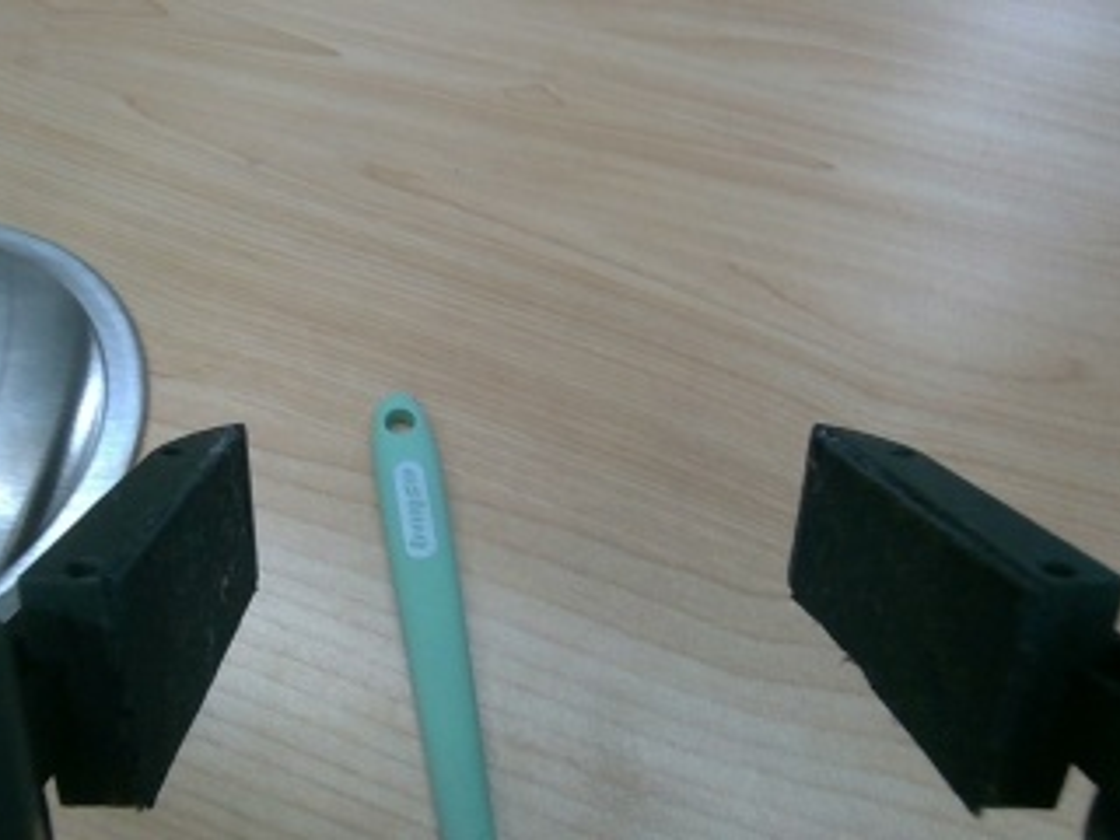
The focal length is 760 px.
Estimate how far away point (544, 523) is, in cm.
17.9
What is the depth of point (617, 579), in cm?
17.2
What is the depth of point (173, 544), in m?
0.075
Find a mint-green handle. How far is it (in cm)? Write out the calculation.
Position in the image: (407, 460)
Endpoints: (403, 623), (462, 613)
Apparent size = √((462 - 403)² + (623 - 613)²) = 60 px
True size ≈ 1.3 cm
Distance from the camera = focal length · true size / apparent size = 760 · 1.3 / 60 = 16.5 cm
